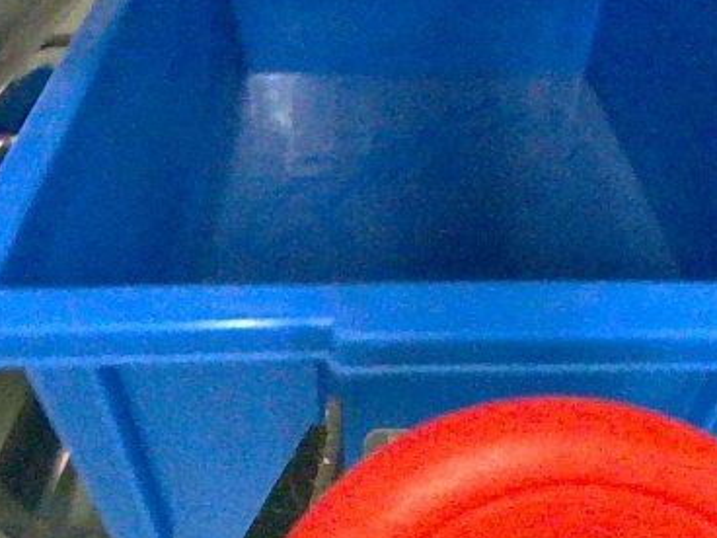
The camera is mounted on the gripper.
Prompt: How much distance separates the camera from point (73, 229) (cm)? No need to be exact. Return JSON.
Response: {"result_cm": 30}

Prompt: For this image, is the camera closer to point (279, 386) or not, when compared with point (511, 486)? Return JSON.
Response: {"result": false}

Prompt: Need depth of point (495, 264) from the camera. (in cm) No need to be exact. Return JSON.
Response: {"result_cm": 51}

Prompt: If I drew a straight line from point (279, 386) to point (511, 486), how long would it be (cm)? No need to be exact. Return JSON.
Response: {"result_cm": 18}

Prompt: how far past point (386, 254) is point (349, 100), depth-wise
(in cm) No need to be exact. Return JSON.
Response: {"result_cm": 14}

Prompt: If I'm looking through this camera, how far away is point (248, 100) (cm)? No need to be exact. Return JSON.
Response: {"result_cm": 66}

